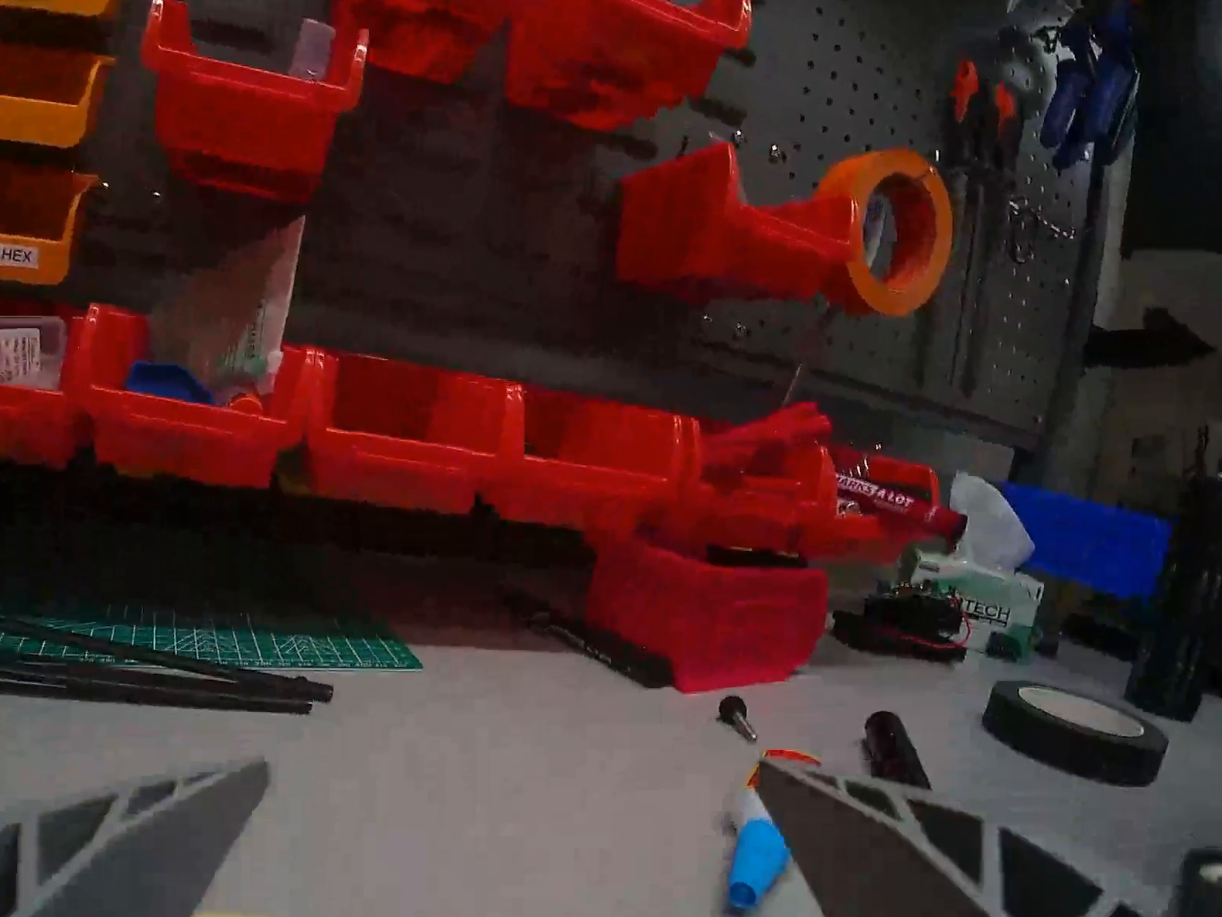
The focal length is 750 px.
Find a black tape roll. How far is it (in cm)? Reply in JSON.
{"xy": [1072, 731], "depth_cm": 39.8}
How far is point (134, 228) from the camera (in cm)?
46.2
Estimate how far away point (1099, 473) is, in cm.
98.6
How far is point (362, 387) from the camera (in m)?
0.508
